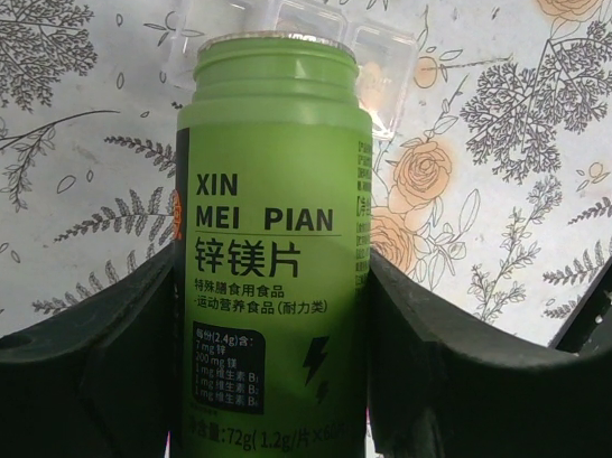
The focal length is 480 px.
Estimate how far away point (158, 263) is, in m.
0.12
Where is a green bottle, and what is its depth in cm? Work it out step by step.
Location: (274, 127)
Edges: (175, 243), (369, 247)
Size in pixels = √((369 - 175)² + (247 - 243)²) = 194 px
Physical size ≈ 4.4 cm
Distance from the camera = focal length × physical size / size in pixels = 480 × 4.4 / 194 = 10.9 cm
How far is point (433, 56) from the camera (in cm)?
20.0
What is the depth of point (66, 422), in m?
0.06
